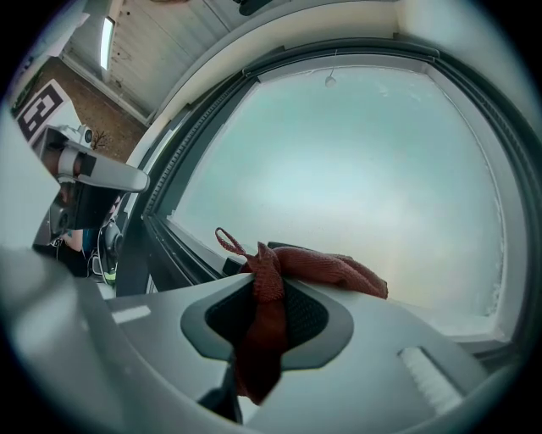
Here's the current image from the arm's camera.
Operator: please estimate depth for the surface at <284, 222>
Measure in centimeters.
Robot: Its depth is about 18.5 centimeters.
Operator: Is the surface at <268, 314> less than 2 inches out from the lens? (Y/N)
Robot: N
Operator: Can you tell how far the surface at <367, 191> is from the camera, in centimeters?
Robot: About 14.8 centimeters.
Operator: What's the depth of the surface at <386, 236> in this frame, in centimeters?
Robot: Looks like 12.1 centimeters.
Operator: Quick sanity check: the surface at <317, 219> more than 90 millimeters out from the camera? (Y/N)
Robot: Y
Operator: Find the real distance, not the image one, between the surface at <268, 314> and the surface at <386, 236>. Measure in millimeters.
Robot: The distance is about 152 millimeters.
